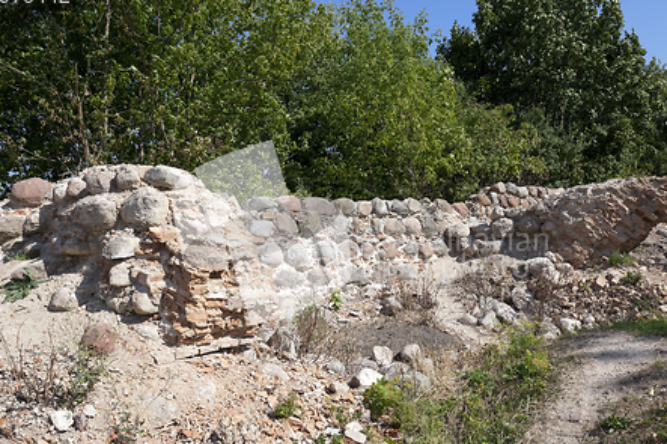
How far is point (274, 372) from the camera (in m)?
4.05
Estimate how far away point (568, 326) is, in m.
6.31
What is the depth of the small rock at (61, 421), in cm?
300.2
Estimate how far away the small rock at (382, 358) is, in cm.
477.0
